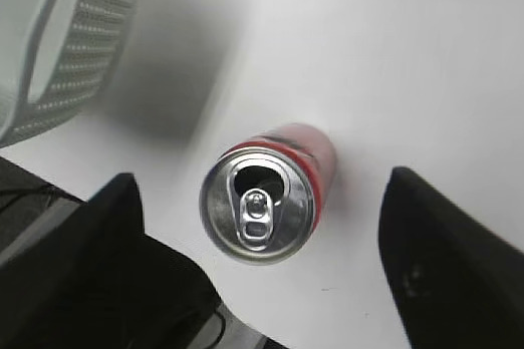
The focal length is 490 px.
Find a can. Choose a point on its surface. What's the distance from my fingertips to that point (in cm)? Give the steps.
Where the fingertips would meet: pixel (262, 211), depth ≈ 12.1 cm
Can: pixel (263, 194), depth ≈ 23.1 cm
Forward = object depth − fingertip depth = 23.1 − 12.1 = 11.0 cm
Right of the fingertips ≈ -0.1 cm
Down from the fingertips ≈ 1.5 cm
Straight-line distance = √(forward² + right² + down²) = √(11.0² + (-0.1)² + 1.5²) = 11.1 cm
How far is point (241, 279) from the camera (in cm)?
38.1
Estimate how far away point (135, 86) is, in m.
0.397
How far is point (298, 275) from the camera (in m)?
0.371
